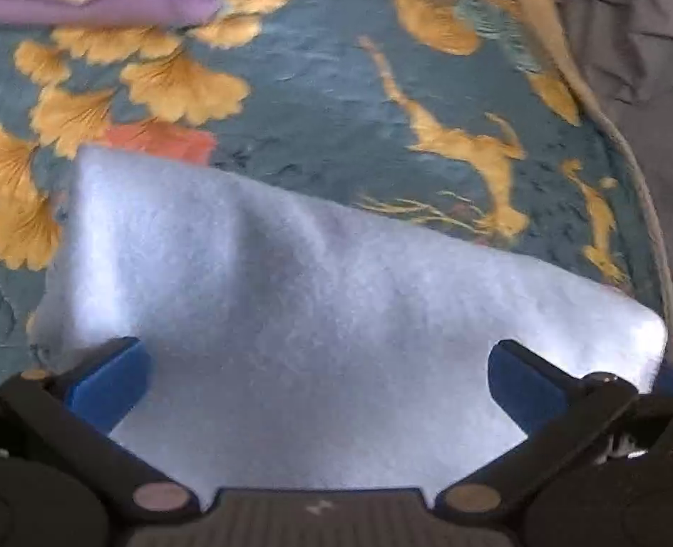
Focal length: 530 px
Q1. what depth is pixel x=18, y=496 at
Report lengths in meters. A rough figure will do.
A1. 0.06

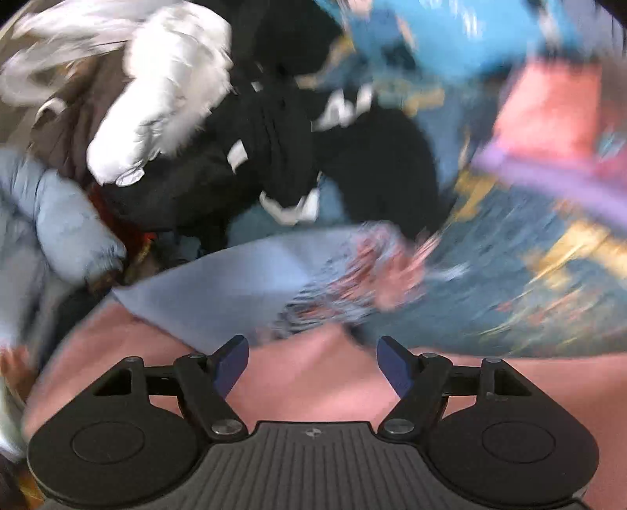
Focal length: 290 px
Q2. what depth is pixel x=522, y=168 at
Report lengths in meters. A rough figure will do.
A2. 0.22

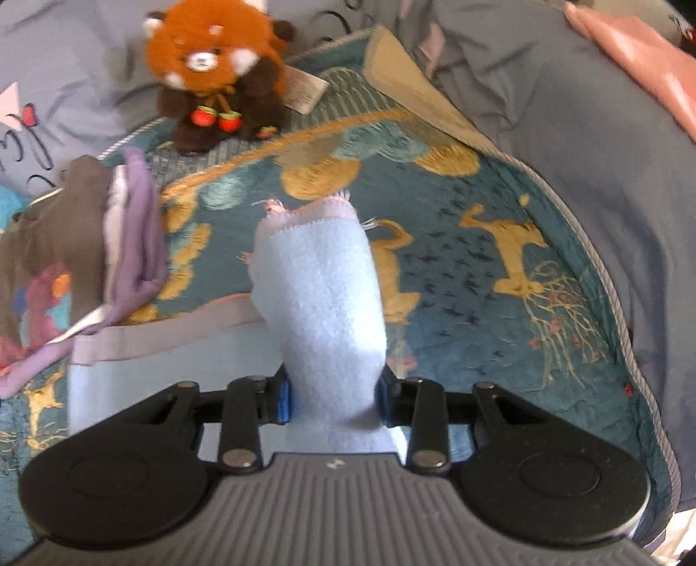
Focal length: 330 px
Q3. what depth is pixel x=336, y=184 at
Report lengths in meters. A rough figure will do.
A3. 0.34

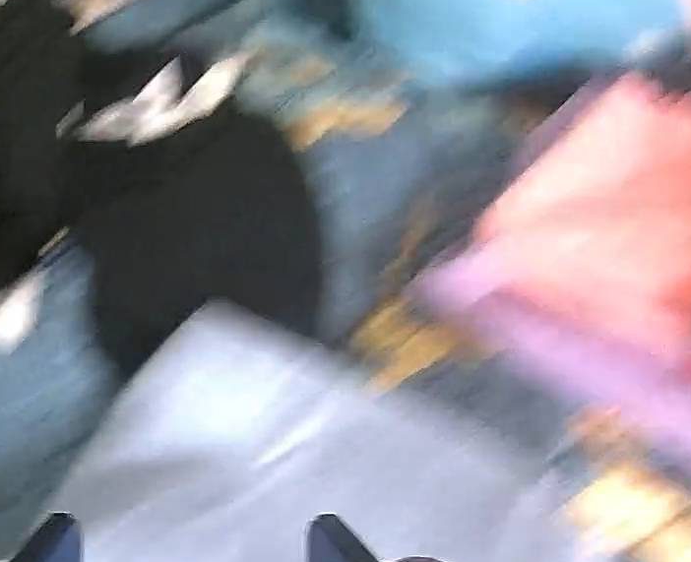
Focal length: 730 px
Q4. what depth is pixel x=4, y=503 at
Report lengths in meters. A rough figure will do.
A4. 0.30

